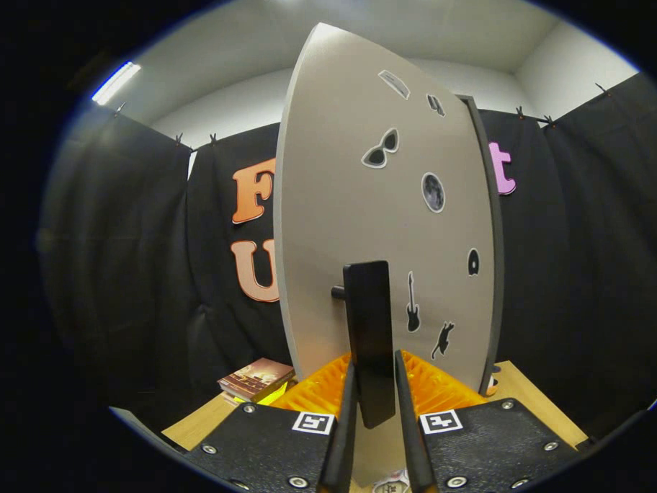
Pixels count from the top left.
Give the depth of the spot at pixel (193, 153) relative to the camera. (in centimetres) 109.2
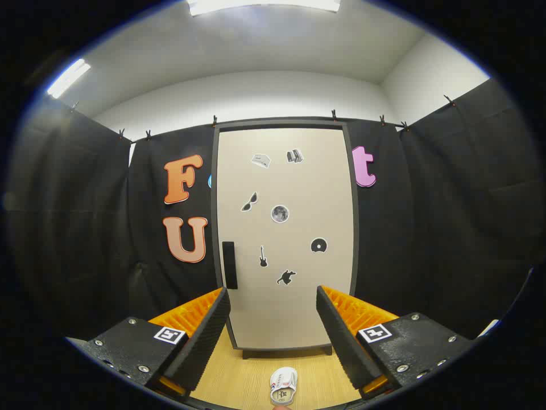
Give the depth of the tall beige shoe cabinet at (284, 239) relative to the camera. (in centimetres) 42.4
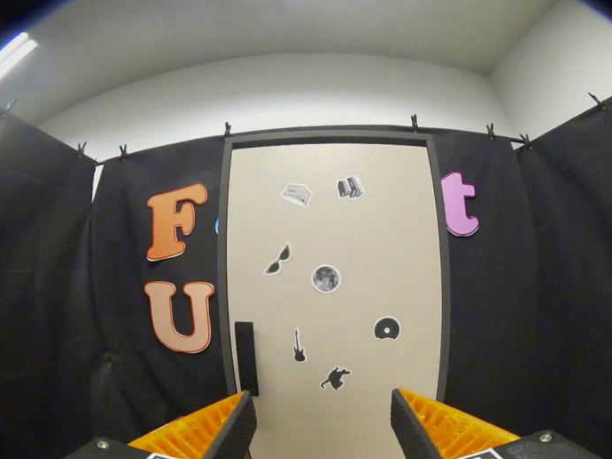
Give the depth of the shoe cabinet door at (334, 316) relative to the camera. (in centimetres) 40.4
